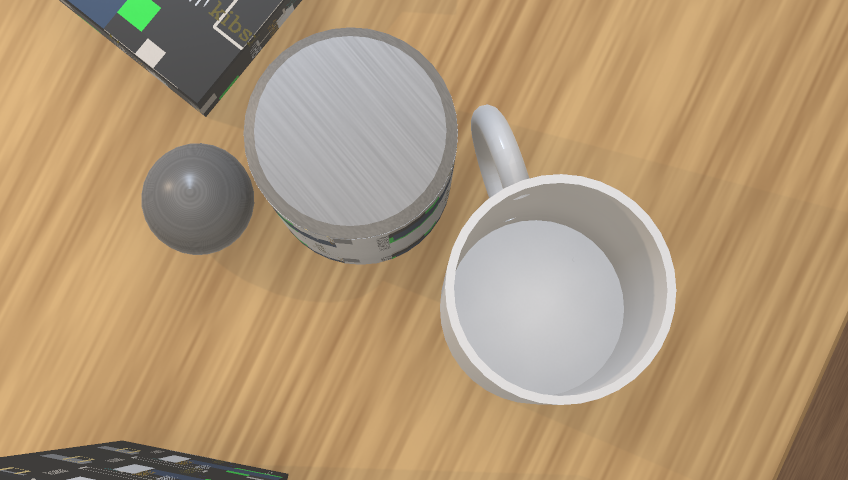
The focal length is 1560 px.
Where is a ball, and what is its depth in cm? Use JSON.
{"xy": [197, 199], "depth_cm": 59.9}
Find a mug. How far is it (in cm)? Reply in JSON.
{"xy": [553, 281], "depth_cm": 63.7}
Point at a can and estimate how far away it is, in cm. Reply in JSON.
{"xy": [353, 143], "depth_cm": 53.5}
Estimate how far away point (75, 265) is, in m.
0.641
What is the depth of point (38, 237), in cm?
64.2
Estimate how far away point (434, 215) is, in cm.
59.3
